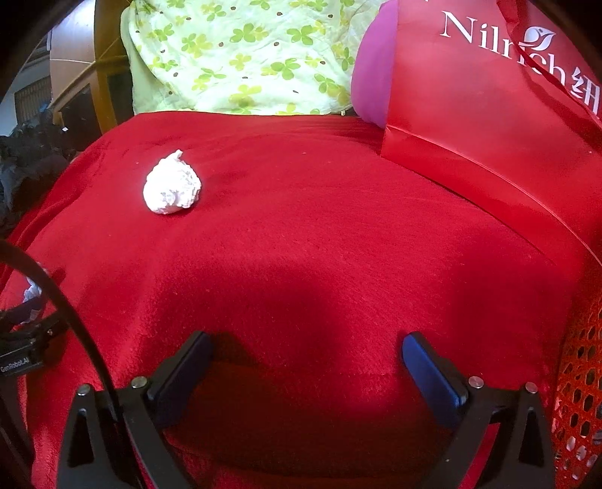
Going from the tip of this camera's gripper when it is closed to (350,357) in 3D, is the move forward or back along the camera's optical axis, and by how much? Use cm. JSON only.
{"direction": "back", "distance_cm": 3.0}

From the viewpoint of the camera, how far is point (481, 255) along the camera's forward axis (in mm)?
136

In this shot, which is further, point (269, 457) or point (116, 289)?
point (116, 289)

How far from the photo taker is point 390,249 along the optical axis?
0.468ft

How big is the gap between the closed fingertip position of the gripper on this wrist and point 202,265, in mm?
77

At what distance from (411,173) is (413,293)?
0.147 meters

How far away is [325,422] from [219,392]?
0.162 feet

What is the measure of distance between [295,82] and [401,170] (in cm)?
58.5

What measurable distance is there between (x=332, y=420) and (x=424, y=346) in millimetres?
50

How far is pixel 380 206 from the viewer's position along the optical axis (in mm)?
171

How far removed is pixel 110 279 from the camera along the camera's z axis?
0.137 metres

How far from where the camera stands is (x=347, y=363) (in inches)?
3.84

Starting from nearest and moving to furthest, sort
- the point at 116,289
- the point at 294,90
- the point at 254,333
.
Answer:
the point at 254,333
the point at 116,289
the point at 294,90

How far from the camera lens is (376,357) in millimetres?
98

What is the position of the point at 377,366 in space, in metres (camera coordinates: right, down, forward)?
(0.034, 0.047, 0.095)

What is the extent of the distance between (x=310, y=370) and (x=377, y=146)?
266mm

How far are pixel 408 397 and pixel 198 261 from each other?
14.5cm

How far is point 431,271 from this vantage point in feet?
0.426

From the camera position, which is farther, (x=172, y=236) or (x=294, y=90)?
(x=294, y=90)

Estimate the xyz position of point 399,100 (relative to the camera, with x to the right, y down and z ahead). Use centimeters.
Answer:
(9.5, -16.5, 17.4)

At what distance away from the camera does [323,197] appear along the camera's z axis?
0.181m

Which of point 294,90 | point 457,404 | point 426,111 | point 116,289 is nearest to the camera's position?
point 457,404

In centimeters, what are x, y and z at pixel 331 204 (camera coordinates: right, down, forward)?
(2.1, -4.7, 17.5)

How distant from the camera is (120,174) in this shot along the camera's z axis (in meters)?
0.320

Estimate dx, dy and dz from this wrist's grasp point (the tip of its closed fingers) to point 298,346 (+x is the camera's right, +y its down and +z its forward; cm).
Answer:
(-0.4, 0.2, -2.5)

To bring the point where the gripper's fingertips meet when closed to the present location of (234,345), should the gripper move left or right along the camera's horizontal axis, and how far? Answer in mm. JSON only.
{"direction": "left", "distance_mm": 36}

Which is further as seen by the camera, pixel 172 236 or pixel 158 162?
pixel 158 162
